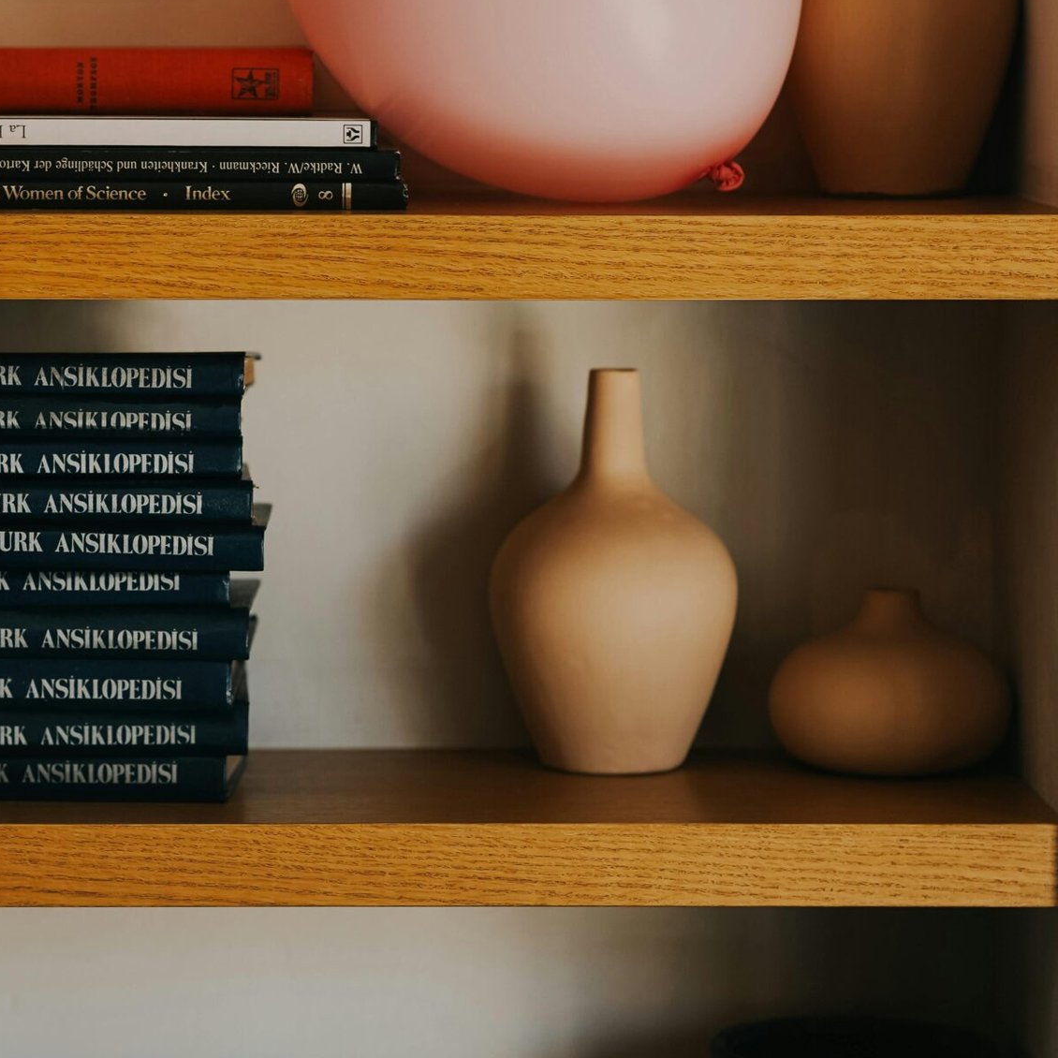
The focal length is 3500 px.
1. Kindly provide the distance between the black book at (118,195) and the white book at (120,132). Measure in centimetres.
3
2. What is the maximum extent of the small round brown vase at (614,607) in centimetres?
20
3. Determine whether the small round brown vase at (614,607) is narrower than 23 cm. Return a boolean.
true
